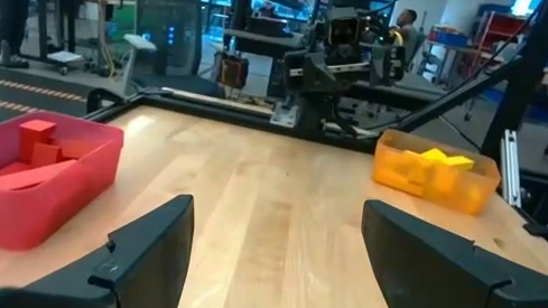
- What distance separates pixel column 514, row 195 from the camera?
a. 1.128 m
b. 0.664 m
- b
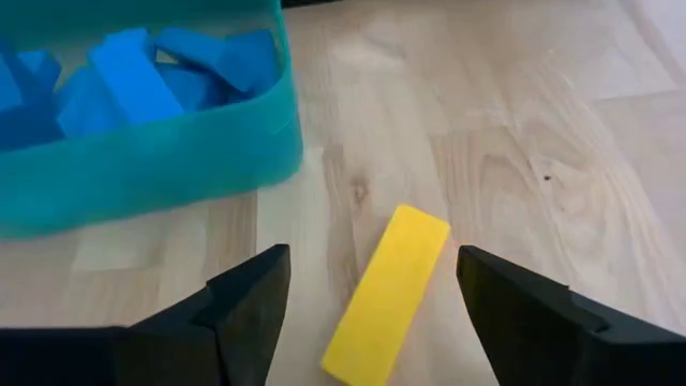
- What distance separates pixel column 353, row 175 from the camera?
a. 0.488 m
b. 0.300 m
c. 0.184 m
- c
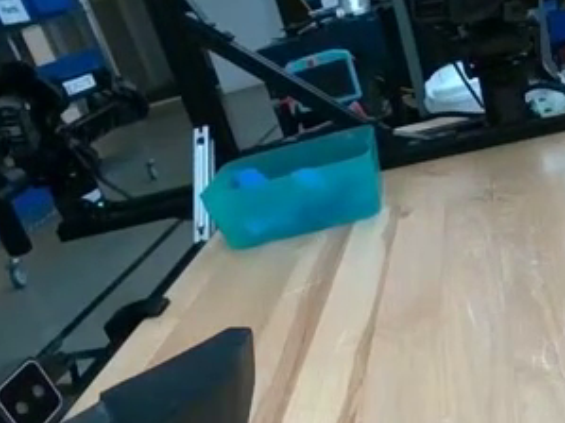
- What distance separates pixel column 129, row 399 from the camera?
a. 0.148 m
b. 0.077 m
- b
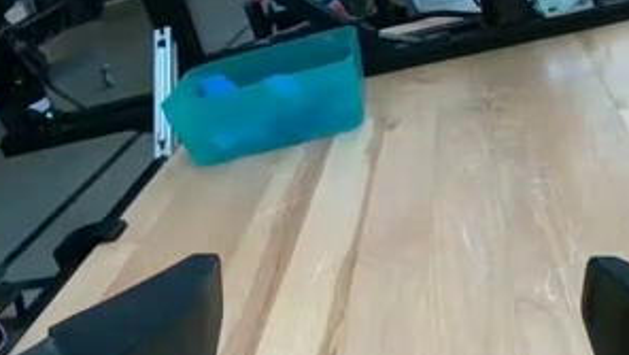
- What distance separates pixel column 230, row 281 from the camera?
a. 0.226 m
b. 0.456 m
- b
